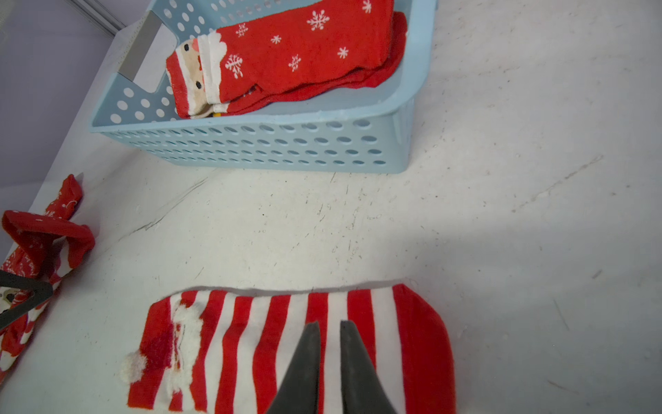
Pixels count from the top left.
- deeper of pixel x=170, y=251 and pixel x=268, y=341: Pixel x=170, y=251.
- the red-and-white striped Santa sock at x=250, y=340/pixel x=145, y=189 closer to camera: The red-and-white striped Santa sock at x=250, y=340.
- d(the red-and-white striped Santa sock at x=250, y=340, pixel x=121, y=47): 67.4 cm.
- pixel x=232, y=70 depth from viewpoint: 23.0 cm.
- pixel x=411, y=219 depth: 16.0 cm.
